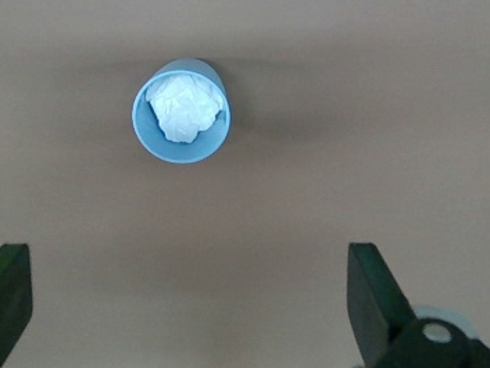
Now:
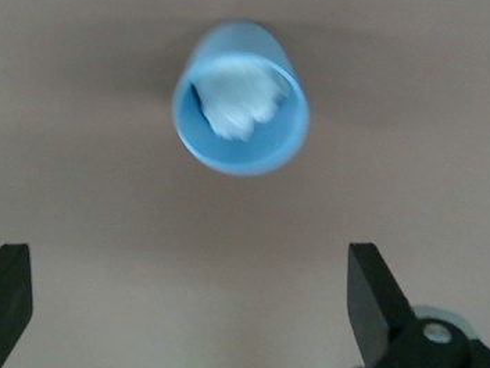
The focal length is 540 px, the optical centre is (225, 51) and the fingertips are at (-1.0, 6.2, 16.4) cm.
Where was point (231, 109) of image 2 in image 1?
[178, 118]
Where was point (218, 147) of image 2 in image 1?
[170, 149]
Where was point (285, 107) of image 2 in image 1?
[220, 116]
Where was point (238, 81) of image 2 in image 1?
[182, 93]
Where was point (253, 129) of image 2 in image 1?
[196, 134]
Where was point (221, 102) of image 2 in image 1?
[170, 112]
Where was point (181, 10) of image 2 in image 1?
[142, 52]
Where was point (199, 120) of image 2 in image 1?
[155, 130]
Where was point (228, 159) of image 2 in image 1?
[178, 156]
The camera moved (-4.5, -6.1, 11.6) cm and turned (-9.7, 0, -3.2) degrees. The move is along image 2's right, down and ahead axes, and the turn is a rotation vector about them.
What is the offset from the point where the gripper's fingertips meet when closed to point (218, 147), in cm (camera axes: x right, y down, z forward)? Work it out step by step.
In image 1: (170, 149)
Lens distortion: small
Without the rotation = (170, 149) rotated by (9.7, 0, 3.2) degrees = (168, 53)
Disparity in y = 53 - 147 = -94 px
Pixels from centre = 53 - 51 = 2 px
Depth = (focal length * move down - pixels from centre * move ahead) / disparity = (540 * (-6.1) - 2 * 11.6) / (-94) = (-3294 - 23.2) / (-94) = -3317.2 / (-94) = 35.3 cm
Right of the camera = (x - centre x) * depth / focal length = (218 - 225) * 35.3 / 540 = -0.5 cm
Down from the camera = (y - centre y) * depth / focal length = (147 - 51) * 35.3 / 540 = 6.3 cm
Offset = (right, down, depth) - fingertips = (-0.5, 6.3, 35.3) - (-1.0, 6.2, 16.4) = (0.5, 0.1, 18.9) cm
Between the fingers? no
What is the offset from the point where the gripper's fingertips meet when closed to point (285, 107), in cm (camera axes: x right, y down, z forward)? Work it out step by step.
In image 1: (220, 116)
Lens distortion: small
Without the rotation = (220, 116) rotated by (9.7, 0, 3.2) degrees = (219, 24)
Disparity in y = 24 - 107 = -83 px
Pixels from centre = 24 - 51 = -27 px
Depth = (focal length * move down - pixels from centre * move ahead) / disparity = (540 * (-6.1) - (-27) * 11.6) / (-83) = (-3294 - (-313.2)) / (-83) = -2980.8 / (-83) = 35.9 cm
Right of the camera = (x - centre x) * depth / focal length = (285 - 225) * 35.9 / 540 = 4.0 cm
Down from the camera = (y - centre y) * depth / focal length = (107 - 51) * 35.9 / 540 = 3.7 cm
Offset = (right, down, depth) - fingertips = (4.0, 3.7, 35.9) - (-1.0, 6.2, 16.4) = (5.0, -2.5, 19.5) cm
Between the fingers? no
